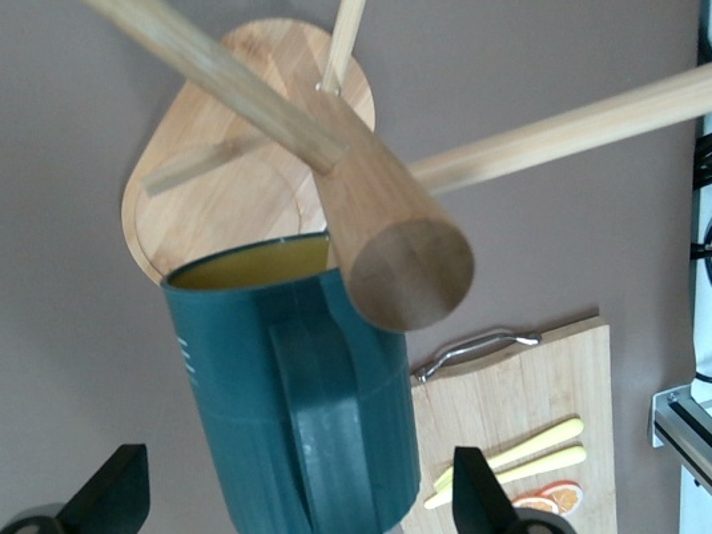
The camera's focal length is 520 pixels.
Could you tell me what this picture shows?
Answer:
A teal mug with a yellowish inside is beside a wooden stand with pegs, with a rounded wooden piece and a handled wooden board holding pale yellow utensils and orange slices on a grey surface.
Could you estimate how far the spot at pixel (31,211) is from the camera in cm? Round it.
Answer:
About 36 centimeters.
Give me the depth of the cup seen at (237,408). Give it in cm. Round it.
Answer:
About 14 centimeters.
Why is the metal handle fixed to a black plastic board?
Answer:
The board with the metal handle isn't black plastic; it is a light wooden one.
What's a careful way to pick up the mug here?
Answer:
Grip it firmly by its handle or around its body, and move it slowly so it doesn't knock the wooden pegs.
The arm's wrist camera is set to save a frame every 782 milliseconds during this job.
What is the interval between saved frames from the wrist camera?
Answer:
A frame is saved every 782 milliseconds.
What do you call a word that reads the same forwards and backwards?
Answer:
A palindrome
